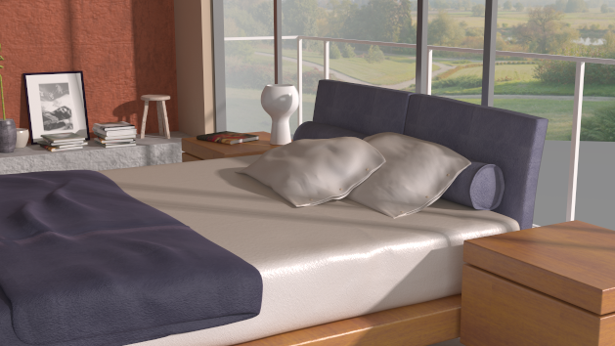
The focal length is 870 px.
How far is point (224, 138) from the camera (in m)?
5.181
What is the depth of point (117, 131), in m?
6.802
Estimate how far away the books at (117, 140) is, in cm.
681.7
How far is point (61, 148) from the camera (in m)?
6.646
